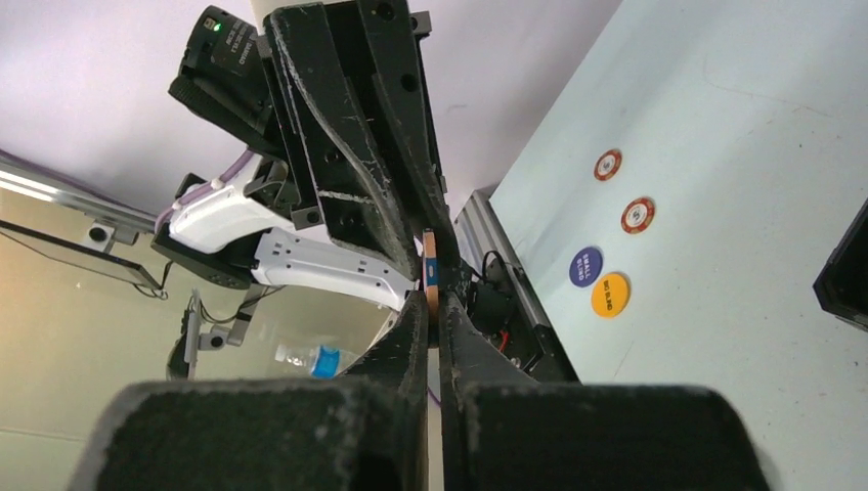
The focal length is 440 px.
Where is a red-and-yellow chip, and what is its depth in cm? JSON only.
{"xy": [637, 217], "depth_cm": 46.6}
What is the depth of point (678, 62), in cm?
49.2
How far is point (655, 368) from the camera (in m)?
0.39
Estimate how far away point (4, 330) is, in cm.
82.2
